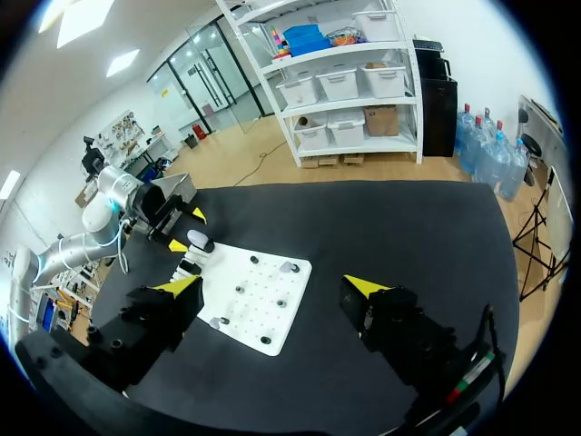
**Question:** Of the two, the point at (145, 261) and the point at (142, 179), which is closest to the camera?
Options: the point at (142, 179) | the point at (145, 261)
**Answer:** the point at (145, 261)

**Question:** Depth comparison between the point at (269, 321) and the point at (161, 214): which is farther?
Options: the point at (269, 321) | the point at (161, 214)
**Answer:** the point at (161, 214)

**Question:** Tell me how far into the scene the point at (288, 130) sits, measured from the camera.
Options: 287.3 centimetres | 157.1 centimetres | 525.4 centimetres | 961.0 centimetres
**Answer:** 157.1 centimetres

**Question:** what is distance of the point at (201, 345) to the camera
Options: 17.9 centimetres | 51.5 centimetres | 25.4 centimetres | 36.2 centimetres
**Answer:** 25.4 centimetres

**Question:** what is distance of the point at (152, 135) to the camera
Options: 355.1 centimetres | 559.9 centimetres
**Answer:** 355.1 centimetres

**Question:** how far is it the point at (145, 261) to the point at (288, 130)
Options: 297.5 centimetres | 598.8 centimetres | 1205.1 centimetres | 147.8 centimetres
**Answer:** 147.8 centimetres

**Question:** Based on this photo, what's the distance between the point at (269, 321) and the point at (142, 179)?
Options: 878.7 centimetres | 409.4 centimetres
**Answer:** 409.4 centimetres

